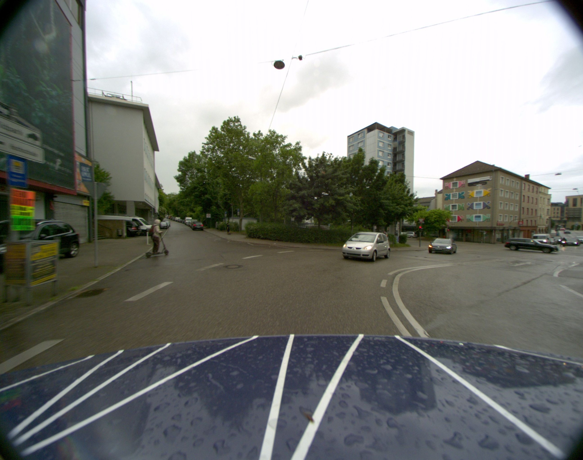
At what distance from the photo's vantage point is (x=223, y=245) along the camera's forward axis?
16208mm

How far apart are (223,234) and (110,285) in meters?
23.7

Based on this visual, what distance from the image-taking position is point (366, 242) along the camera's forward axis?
13.0 metres

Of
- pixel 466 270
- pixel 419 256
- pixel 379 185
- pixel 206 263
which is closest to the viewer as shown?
pixel 206 263

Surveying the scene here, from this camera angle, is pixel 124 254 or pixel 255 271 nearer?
pixel 255 271

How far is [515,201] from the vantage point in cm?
4904

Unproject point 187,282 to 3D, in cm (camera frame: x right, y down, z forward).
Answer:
(-322, 152, 625)

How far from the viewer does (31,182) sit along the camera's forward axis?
9.17m

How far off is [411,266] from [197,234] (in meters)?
25.7

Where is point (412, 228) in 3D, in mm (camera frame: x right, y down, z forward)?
(34291, -949, 58673)

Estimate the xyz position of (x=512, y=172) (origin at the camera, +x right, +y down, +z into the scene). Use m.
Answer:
(49.63, -13.57, 46.15)

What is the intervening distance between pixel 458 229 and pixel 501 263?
4463cm

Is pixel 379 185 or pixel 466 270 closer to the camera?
pixel 466 270

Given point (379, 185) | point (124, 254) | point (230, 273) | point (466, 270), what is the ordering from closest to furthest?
point (230, 273), point (466, 270), point (124, 254), point (379, 185)

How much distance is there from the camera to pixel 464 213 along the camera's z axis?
159 feet

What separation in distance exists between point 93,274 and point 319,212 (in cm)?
1519

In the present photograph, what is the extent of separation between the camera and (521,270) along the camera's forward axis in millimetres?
11014

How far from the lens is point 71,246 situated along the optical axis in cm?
957

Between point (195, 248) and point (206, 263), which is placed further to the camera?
point (195, 248)

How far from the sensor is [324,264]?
32.9 ft

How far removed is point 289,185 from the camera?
18858 mm

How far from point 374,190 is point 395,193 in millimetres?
4218

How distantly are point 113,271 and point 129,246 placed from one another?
8726mm
